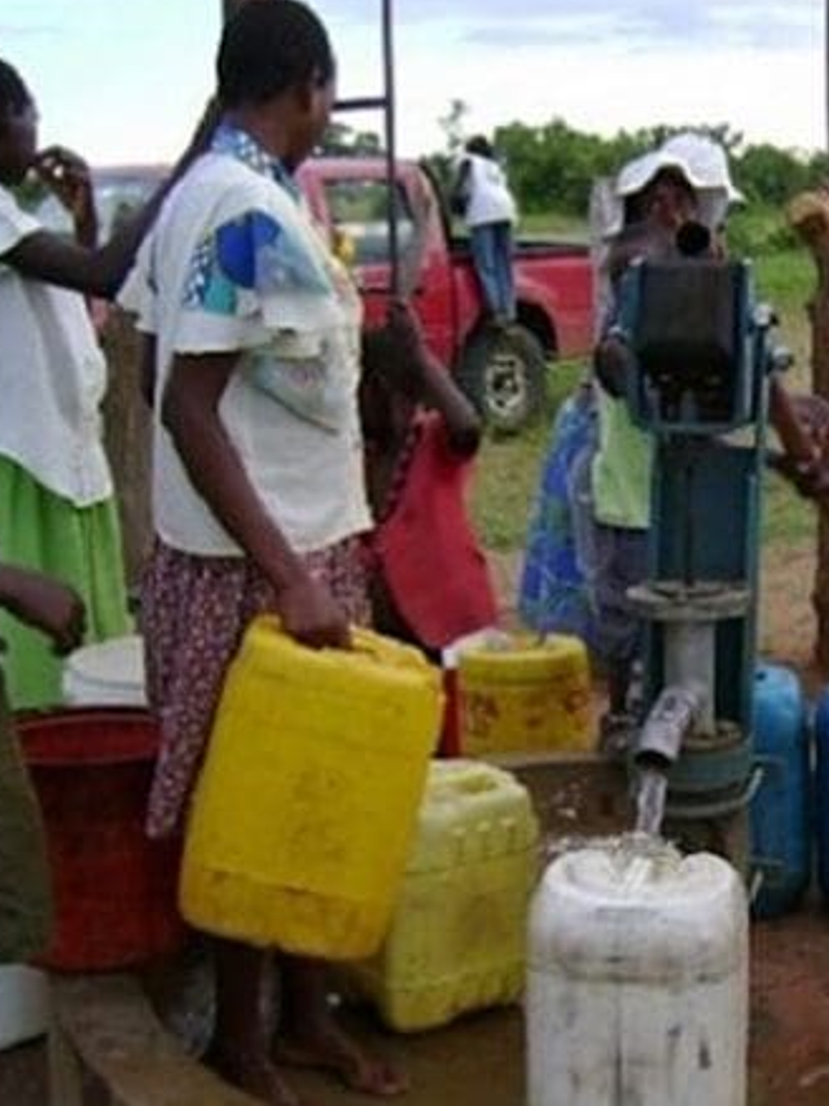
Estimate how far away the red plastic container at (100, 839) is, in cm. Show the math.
Endpoints: (90, 707), (117, 971)
Actual size ≈ 38.9 cm
Apparent size = √((117 − 90)² + (971 − 707)²) = 265 px
Focal length ≈ 2000 px
Distance = focal length × actual size ÷ apparent size = 2000 × 38.9 ÷ 265 = 293.6 cm
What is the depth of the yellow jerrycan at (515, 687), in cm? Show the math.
Endpoints: (453, 691), (594, 691)
Actual size ≈ 28.9 cm
Apparent size = 594 − 453 = 141 px
Distance = focal length × actual size ÷ apparent size = 2000 × 28.9 ÷ 141 = 409.9 cm
